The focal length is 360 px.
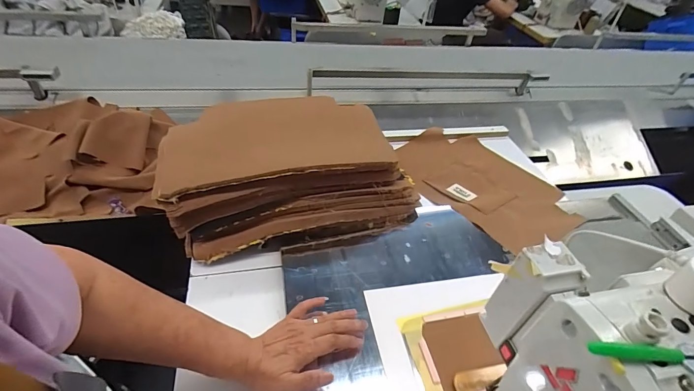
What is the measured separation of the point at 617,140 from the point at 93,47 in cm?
185.7

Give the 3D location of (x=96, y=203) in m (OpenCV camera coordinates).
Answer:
(-0.579, 0.018, 0.822)

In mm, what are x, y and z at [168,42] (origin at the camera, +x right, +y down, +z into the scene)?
(-617, -529, 1230)

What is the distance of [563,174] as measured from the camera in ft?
4.04

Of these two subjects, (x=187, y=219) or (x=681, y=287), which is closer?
(x=681, y=287)

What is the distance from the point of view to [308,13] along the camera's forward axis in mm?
2497

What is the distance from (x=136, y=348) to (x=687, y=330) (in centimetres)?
49.1

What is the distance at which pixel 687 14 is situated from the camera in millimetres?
1819

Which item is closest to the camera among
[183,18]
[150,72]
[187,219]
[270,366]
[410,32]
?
[270,366]

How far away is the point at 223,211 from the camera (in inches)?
23.16

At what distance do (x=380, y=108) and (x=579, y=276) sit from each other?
926 mm

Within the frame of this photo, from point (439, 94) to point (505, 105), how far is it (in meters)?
0.23

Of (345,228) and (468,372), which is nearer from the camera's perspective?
(468,372)

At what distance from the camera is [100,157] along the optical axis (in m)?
0.83

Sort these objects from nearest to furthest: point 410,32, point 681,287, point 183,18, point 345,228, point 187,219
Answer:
1. point 681,287
2. point 187,219
3. point 345,228
4. point 183,18
5. point 410,32

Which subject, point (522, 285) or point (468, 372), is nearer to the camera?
point (522, 285)

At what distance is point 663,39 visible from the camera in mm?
1809

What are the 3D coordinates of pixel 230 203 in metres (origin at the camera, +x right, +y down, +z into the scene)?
(-0.192, 0.013, 0.586)

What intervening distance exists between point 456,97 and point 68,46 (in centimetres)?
129.9

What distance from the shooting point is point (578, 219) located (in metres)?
0.76

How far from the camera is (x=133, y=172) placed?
86.3cm

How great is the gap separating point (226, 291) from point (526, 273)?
17.54 inches

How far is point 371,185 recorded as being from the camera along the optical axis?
25.95 inches
